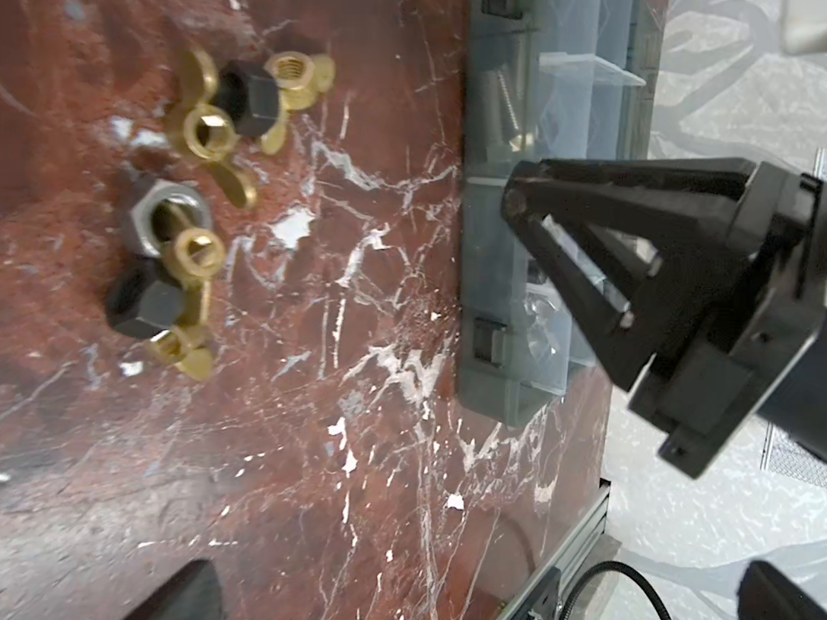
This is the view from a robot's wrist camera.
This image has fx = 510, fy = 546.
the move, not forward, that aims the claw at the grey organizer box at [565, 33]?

Right by 5.4 centimeters, then up by 8.3 centimeters

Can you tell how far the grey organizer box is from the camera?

Approximately 32.7 centimeters

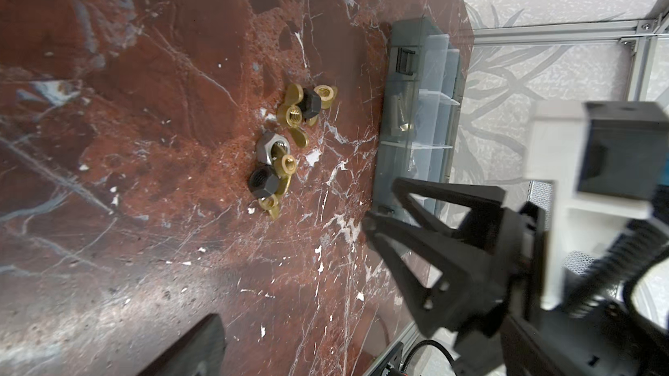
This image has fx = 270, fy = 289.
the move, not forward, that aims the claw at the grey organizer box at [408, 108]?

Right by 5.7 centimeters, then up by 0.2 centimeters

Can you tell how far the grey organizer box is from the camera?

Approximately 34.5 centimeters

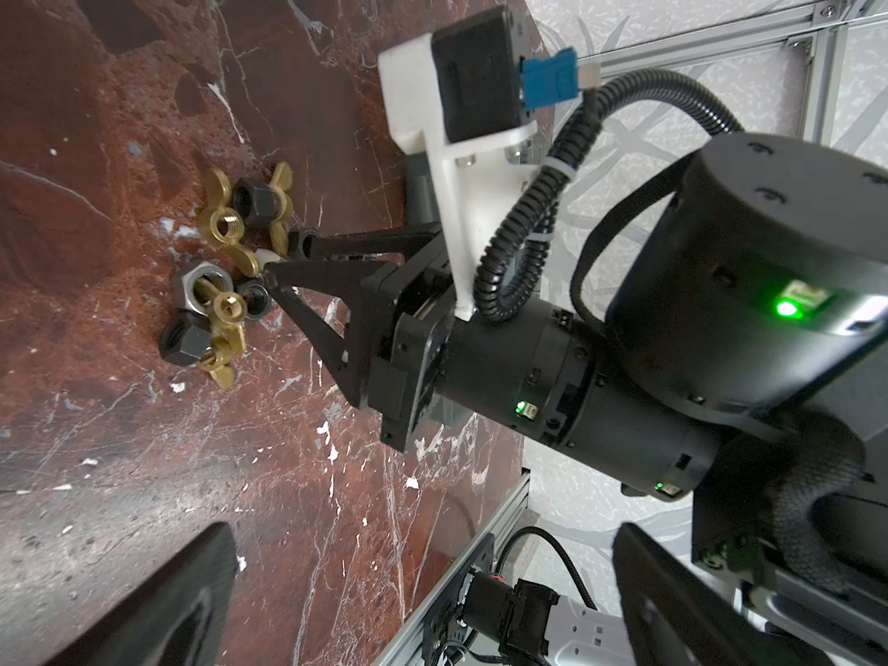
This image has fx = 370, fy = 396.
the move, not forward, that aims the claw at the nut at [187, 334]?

Left by 10.6 centimeters, then up by 1.2 centimeters

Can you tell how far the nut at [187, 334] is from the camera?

Approximately 16.7 centimeters

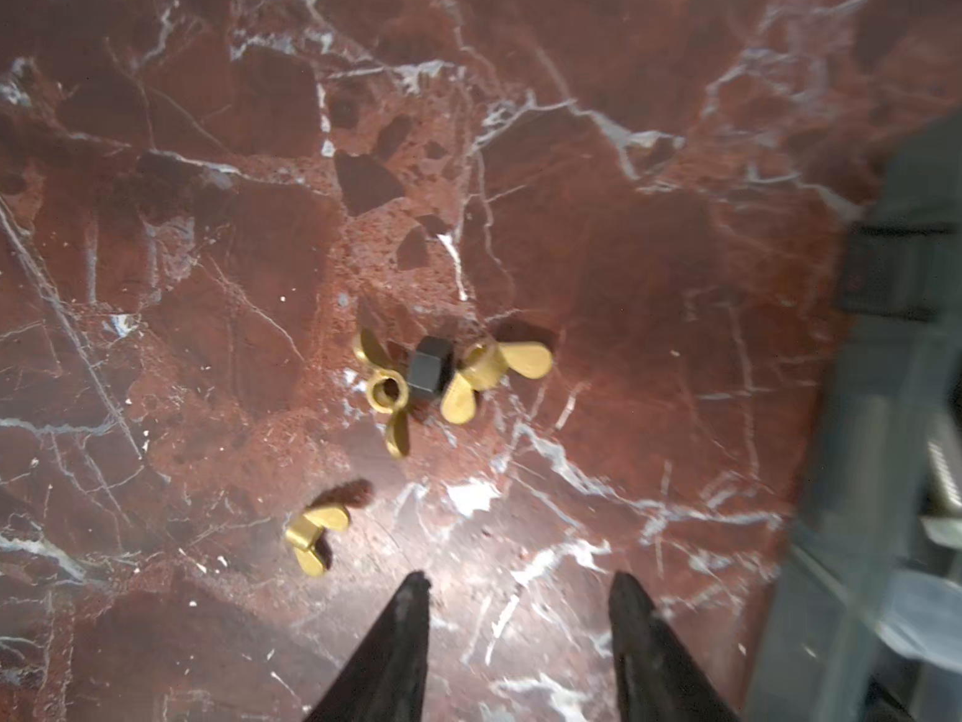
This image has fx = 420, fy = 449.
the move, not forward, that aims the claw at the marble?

Left by 12.0 centimeters, then up by 7.3 centimeters

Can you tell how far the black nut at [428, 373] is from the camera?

Approximately 15.7 centimeters

